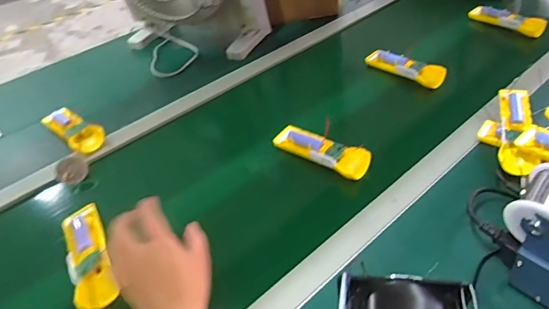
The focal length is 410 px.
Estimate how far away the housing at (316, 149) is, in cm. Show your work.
Endpoints: (281, 130), (368, 169)
True size ≈ 15.4 cm
Size in pixels = √((368 - 281)² + (169 - 130)²) = 95 px
Distance from the camera = focal length × true size / size in pixels = 410 × 15.4 / 95 = 66.5 cm
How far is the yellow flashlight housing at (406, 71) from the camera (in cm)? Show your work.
Endpoints: (365, 58), (445, 80)
True size ≈ 16.8 cm
Size in pixels = √((445 - 365)² + (80 - 58)²) = 83 px
Distance from the camera = focal length × true size / size in pixels = 410 × 16.8 / 83 = 83.0 cm
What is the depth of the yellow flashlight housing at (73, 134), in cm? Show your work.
Endpoints: (44, 117), (102, 147)
True size ≈ 11.6 cm
Size in pixels = √((102 - 44)² + (147 - 117)²) = 65 px
Distance from the camera = focal length × true size / size in pixels = 410 × 11.6 / 65 = 73.2 cm
